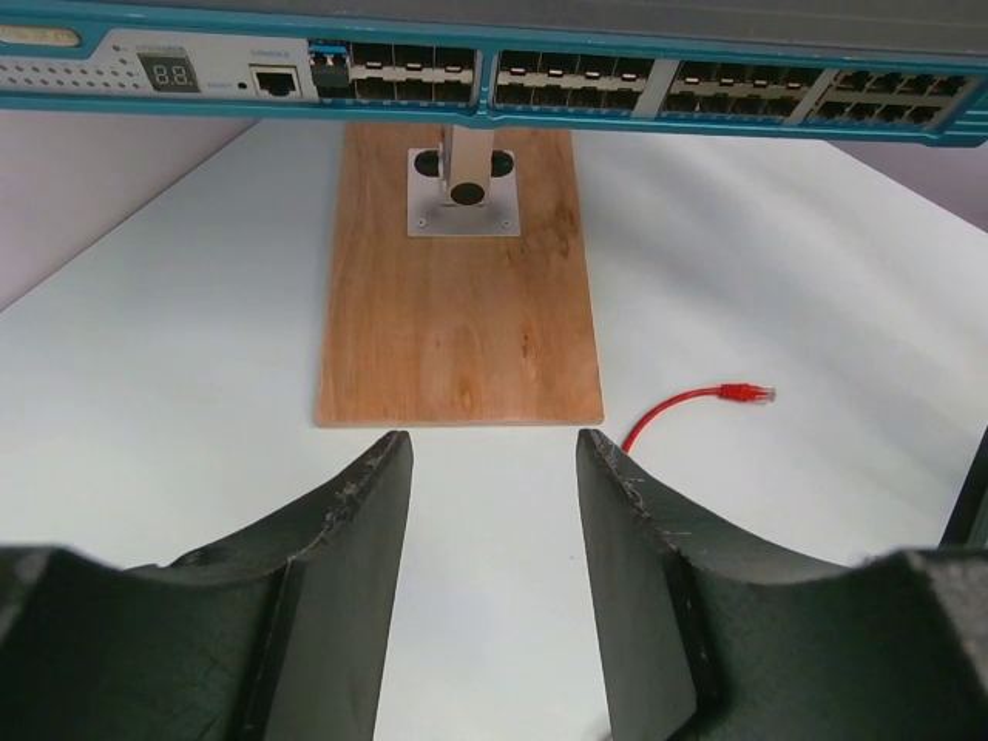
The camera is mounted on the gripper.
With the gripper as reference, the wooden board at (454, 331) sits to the left.
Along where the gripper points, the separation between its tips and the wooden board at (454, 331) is 262 mm.
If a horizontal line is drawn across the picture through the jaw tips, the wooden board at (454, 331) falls above it.
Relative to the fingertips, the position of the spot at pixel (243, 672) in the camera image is lower.
